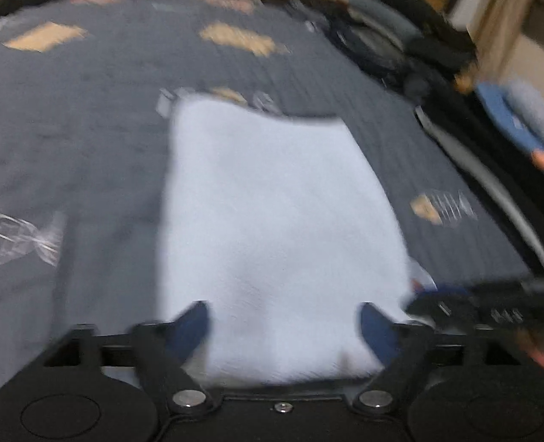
**At what distance from the camera does the spot at (64, 9) appear? [centimeters]**
70.2cm.

**closer to camera: the spot at (362, 360) or the spot at (334, 196)?**
The spot at (362, 360).

**Please report the distance between the lens and the spot at (397, 104). [centimeters]**
67.4cm.

